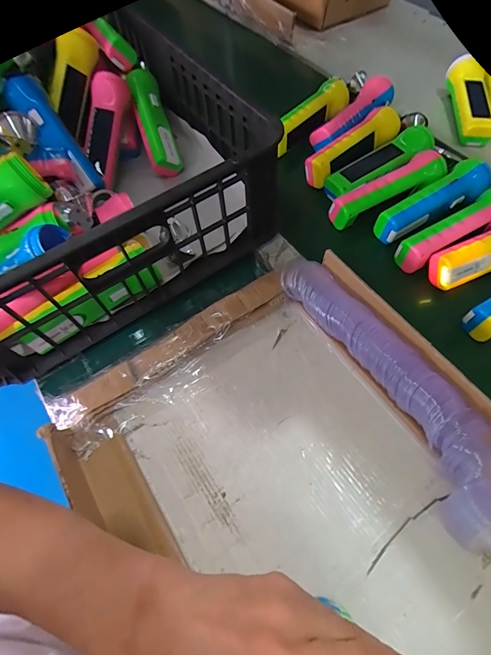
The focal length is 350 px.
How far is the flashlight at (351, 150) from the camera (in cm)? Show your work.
Edges: (305, 179), (398, 114)
Real size ≈ 16.7 cm
Size in the image = √((398 - 305)² + (179 - 114)²) = 113 px
Depth = focal length × real size / size in the image = 350 × 16.7 / 113 = 51.7 cm
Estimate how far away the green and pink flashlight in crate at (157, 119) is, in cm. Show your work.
Edges: (136, 67), (171, 177)
Real size ≈ 16.6 cm
Size in the image = √((171 - 136)² + (177 - 67)²) = 115 px
Depth = focal length × real size / size in the image = 350 × 16.6 / 115 = 50.5 cm
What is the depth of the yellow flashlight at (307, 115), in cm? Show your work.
Edges: (278, 145), (348, 89)
Real size ≈ 14.3 cm
Size in the image = √((348 - 278)² + (145 - 89)²) = 90 px
Depth = focal length × real size / size in the image = 350 × 14.3 / 90 = 55.6 cm
